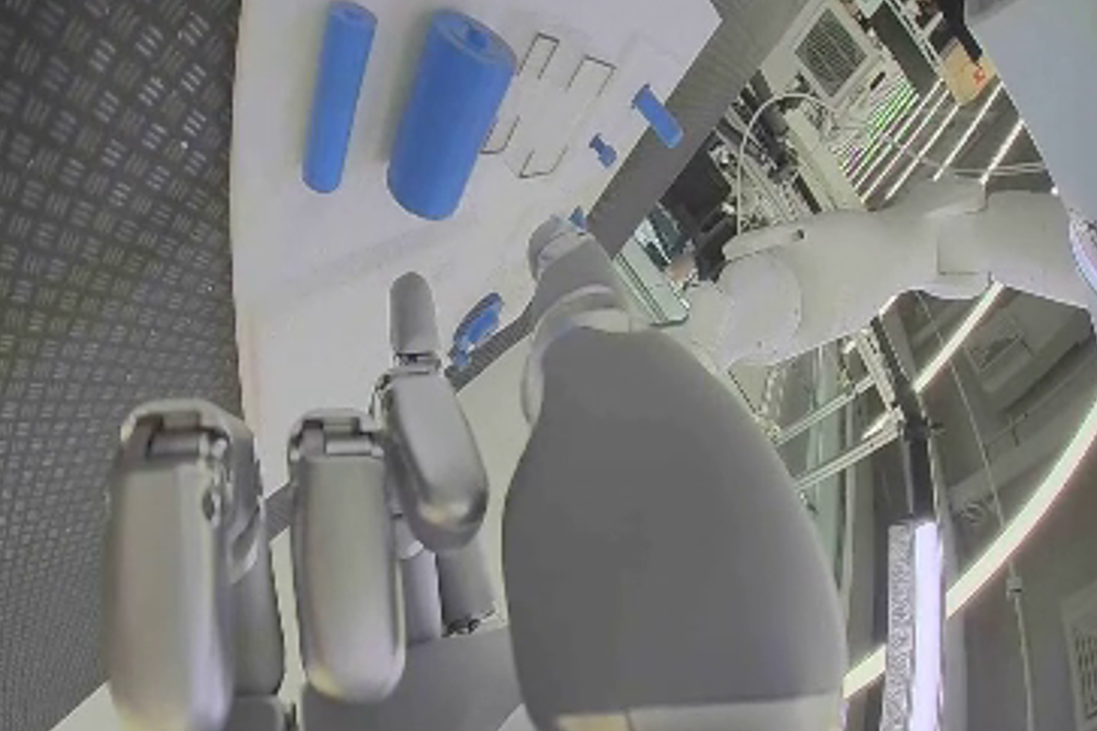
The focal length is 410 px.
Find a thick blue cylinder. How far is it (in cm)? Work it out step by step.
Pixel: (451, 110)
Endpoints: (408, 208), (481, 26)
Size in pixels = √((481 - 408)² + (208 - 26)²) = 196 px
Physical size ≈ 6.2 cm
Distance = focal length × physical size / size in pixels = 410 × 6.2 / 196 = 13.0 cm
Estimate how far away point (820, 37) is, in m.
1.685
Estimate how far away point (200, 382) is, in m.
0.160
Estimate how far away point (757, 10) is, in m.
0.326
